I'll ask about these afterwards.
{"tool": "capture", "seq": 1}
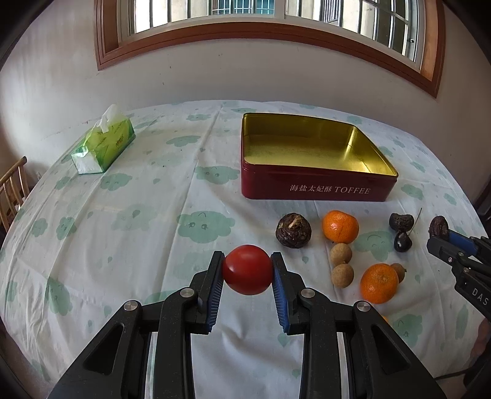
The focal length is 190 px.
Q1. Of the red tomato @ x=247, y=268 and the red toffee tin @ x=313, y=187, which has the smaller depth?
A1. The red tomato

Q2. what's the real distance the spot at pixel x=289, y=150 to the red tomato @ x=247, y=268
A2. 269 mm

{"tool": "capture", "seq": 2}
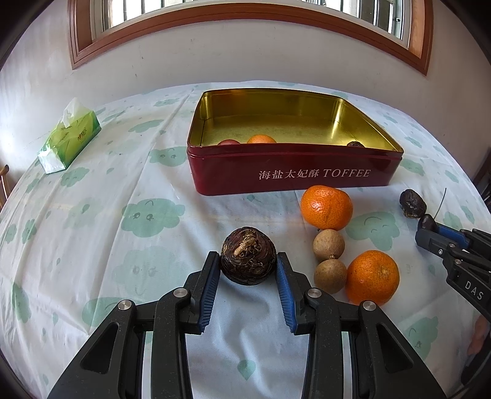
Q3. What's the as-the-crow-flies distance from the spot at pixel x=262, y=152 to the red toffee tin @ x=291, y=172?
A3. 35 mm

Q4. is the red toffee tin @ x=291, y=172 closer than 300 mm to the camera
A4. Yes

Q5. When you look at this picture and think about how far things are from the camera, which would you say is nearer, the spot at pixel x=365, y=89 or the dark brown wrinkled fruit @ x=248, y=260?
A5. The dark brown wrinkled fruit @ x=248, y=260

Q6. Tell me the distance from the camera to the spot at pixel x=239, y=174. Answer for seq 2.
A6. 157 mm

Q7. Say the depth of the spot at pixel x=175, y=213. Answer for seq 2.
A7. 158 mm

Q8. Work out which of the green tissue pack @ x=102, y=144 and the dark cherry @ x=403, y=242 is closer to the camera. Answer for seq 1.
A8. The dark cherry

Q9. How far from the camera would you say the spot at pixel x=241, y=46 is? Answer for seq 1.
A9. 472 mm

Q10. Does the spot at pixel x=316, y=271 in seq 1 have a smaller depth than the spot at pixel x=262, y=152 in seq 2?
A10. No

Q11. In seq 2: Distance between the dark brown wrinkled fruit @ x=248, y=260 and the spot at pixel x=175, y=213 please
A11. 84 mm

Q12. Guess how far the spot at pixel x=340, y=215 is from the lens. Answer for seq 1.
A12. 178 mm

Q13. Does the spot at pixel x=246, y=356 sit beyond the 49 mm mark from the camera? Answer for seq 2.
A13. Yes

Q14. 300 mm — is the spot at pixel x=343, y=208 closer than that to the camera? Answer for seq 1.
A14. Yes

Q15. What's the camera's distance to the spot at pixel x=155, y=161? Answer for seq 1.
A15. 296 mm

